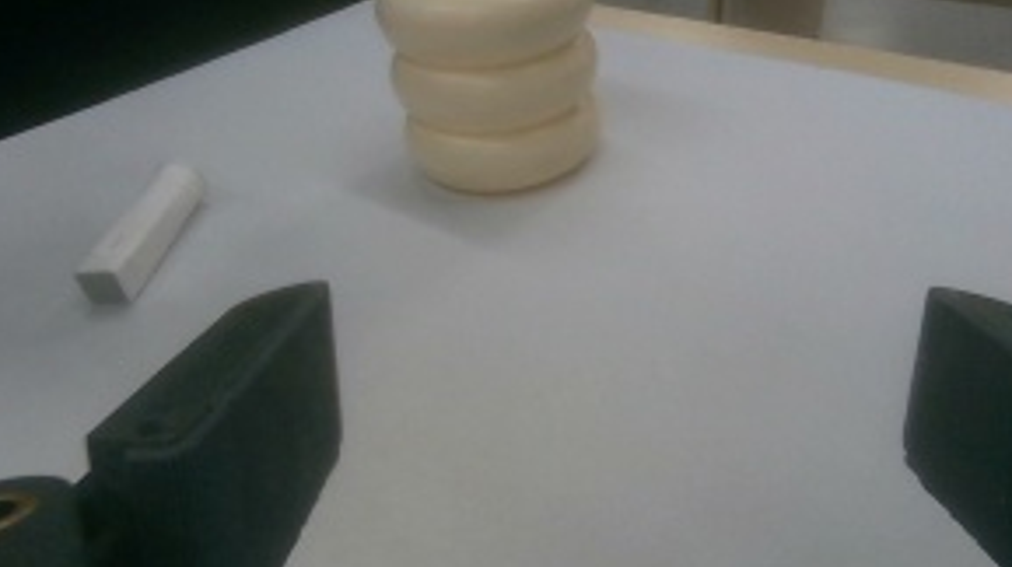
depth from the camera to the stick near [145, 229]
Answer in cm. The range from the camera to the stick near [145, 229] is 34.6 cm.
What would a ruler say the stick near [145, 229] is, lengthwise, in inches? Lengthwise, the stick near [145, 229] comes in at around 3.2 in.
